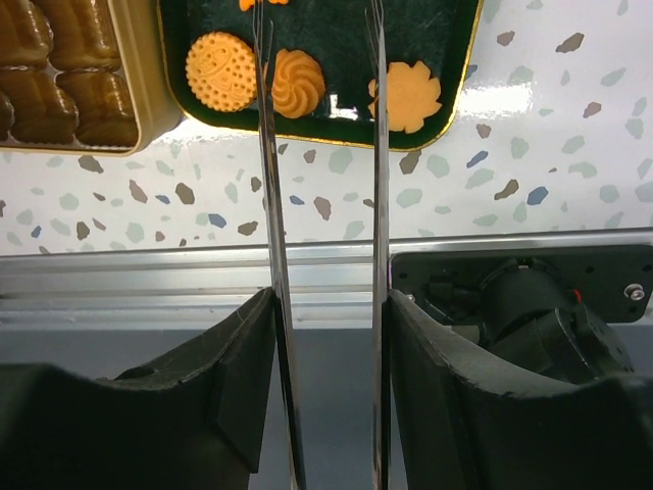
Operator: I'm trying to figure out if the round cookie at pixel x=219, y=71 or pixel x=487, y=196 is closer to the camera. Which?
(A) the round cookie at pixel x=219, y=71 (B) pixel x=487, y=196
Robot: A
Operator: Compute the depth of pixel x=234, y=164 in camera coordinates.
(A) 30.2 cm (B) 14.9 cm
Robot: A
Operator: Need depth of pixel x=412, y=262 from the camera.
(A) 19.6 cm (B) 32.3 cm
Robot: B
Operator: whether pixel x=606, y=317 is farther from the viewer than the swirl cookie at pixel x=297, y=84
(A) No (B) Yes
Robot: B
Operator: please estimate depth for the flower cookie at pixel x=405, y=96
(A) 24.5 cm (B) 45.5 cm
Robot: A
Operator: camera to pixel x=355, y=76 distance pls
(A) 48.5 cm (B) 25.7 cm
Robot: B
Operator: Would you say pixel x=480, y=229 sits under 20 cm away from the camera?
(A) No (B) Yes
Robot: A
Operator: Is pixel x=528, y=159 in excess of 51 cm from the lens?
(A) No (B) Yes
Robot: A
